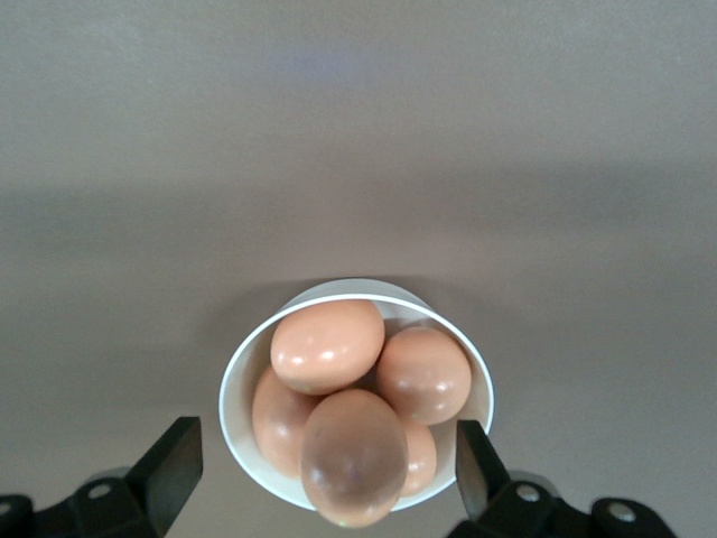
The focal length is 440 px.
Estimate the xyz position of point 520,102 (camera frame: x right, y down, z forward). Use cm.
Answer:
(6.8, -7.2, 18.4)

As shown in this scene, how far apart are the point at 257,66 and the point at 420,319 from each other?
130 mm

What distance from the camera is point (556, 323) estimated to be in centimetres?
22.2

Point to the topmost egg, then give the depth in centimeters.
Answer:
[353, 456], 15.7 centimeters

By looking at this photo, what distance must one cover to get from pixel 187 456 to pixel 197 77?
0.146 m

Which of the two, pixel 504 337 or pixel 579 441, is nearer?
pixel 504 337

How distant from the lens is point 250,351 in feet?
0.613

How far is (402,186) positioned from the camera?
196mm

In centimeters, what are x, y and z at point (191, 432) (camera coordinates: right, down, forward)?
(-5.6, 5.3, 14.1)

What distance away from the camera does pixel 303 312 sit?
0.587 feet

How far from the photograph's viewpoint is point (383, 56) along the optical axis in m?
0.177

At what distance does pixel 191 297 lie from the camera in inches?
8.45

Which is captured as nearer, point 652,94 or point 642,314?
point 652,94

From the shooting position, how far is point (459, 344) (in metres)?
0.192

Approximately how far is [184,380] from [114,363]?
37 mm

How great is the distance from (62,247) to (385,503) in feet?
0.608

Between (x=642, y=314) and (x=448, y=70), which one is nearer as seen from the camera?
(x=448, y=70)

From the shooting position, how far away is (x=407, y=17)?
0.563 feet
